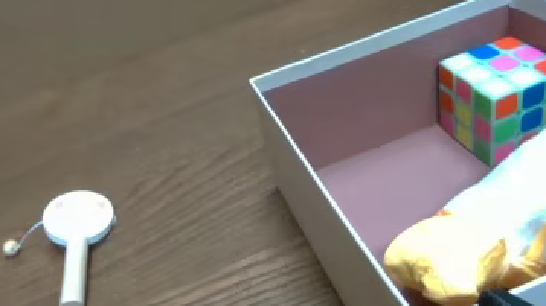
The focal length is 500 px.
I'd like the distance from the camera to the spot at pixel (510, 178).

24.7 centimetres or so.

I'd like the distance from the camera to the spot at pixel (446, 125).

36.6 centimetres or so.

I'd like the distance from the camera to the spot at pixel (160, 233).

34.4 centimetres or so.

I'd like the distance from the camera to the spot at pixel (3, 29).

51.6 centimetres or so.

